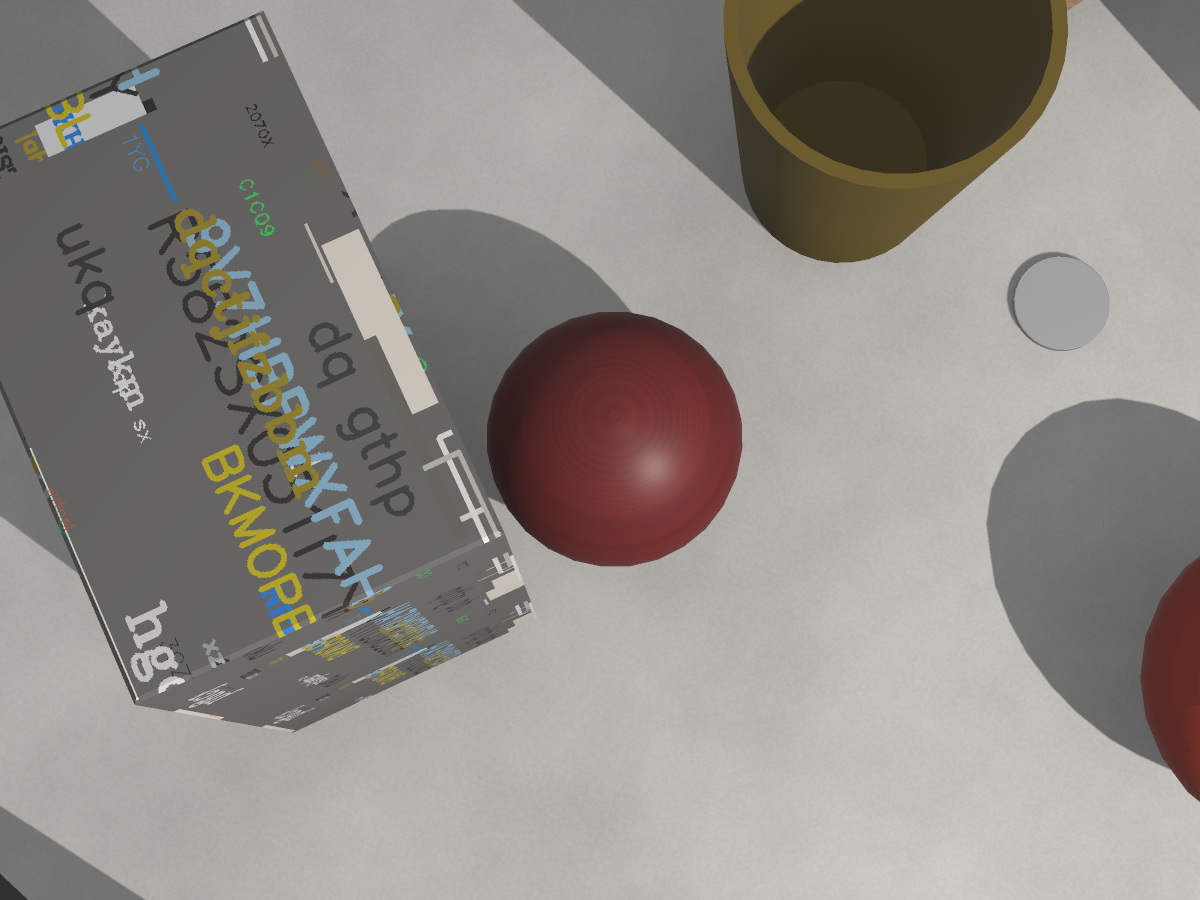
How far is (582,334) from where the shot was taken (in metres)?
0.450

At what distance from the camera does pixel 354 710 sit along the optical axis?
485 mm

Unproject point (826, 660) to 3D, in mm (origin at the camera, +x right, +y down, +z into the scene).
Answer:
(53, 49, 487)

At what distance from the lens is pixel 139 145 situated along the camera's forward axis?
0.332m

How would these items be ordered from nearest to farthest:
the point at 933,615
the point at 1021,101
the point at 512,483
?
1. the point at 1021,101
2. the point at 512,483
3. the point at 933,615

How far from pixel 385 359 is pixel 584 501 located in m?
0.122

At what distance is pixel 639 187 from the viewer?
50.5 cm

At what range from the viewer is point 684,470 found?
1.452 feet

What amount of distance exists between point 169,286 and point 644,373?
0.450 ft

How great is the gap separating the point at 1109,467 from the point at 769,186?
11.1 centimetres

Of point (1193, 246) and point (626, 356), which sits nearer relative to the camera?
point (626, 356)

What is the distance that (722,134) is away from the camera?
507mm

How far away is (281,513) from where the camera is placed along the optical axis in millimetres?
323

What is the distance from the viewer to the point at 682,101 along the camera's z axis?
1.666ft

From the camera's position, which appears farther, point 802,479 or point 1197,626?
point 802,479

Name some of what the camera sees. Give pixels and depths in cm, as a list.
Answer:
- coin (1061, 303): 49.8 cm
- ball (614, 439): 43.8 cm

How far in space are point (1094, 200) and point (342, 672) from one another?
22.0cm

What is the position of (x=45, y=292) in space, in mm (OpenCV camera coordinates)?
(-87, -25, 328)
